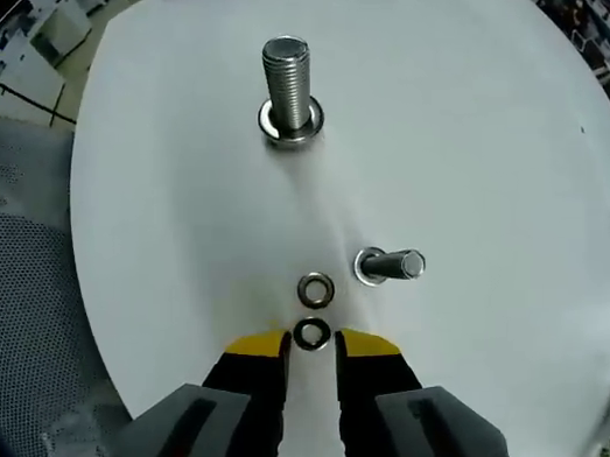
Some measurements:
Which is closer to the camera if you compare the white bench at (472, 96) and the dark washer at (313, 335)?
dark washer
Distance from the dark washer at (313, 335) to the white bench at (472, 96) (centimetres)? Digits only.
22.0
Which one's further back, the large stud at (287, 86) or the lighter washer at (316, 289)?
lighter washer
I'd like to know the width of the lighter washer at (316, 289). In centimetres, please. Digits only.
2.0
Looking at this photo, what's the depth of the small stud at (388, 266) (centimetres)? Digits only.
8.2
